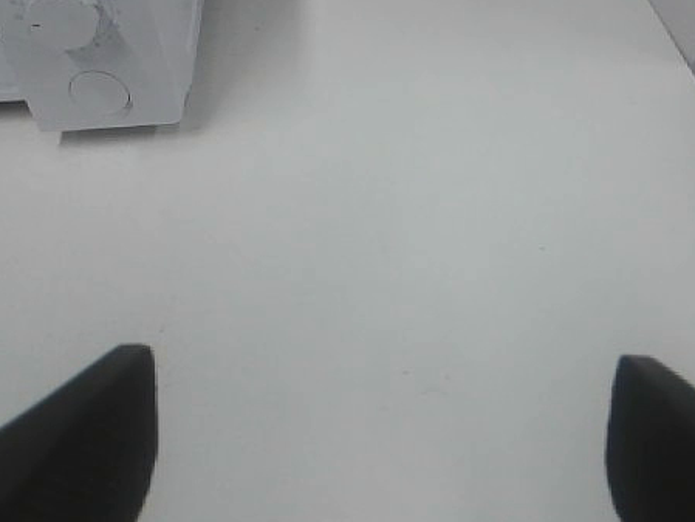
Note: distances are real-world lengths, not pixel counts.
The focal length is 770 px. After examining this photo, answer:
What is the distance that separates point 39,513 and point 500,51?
21.15 inches

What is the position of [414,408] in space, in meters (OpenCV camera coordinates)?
(0.033, 0.072, 0.386)

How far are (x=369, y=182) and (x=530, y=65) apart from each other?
16.7 cm

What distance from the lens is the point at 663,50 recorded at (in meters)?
0.560

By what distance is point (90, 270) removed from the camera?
452mm

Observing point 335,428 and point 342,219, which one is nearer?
point 335,428

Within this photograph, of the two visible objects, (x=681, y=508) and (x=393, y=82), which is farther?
(x=393, y=82)

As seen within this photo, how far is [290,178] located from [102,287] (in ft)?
0.421

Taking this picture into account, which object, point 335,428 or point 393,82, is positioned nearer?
point 335,428

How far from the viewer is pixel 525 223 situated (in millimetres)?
458

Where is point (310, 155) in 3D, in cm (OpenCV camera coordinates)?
(-2.4, -6.9, 50.4)

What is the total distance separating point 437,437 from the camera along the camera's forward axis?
1.232 feet

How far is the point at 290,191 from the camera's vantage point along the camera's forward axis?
48.5 centimetres

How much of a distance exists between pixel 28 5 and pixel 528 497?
35.7cm

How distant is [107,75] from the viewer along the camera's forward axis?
18.56 inches

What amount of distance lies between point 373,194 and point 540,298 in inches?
4.83

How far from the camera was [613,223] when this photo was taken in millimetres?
455

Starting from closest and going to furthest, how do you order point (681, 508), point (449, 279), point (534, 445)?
point (681, 508) < point (534, 445) < point (449, 279)

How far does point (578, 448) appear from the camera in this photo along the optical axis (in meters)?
0.369

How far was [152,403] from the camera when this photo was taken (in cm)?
11.9

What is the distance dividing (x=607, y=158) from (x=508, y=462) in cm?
22.2

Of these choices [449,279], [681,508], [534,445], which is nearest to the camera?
[681,508]

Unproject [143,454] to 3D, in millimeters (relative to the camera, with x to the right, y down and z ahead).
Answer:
(-29, 27, 116)
